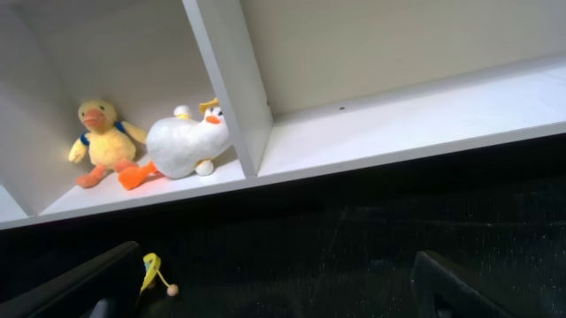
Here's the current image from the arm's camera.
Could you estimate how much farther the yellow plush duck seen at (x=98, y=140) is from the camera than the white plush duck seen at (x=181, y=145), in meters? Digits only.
0.088

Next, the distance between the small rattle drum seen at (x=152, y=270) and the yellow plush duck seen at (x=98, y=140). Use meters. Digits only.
0.223

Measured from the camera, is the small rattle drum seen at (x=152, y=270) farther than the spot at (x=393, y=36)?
no

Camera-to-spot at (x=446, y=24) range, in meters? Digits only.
0.408

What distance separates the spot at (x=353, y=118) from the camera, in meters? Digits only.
0.396

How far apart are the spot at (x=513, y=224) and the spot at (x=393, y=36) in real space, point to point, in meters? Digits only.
0.287

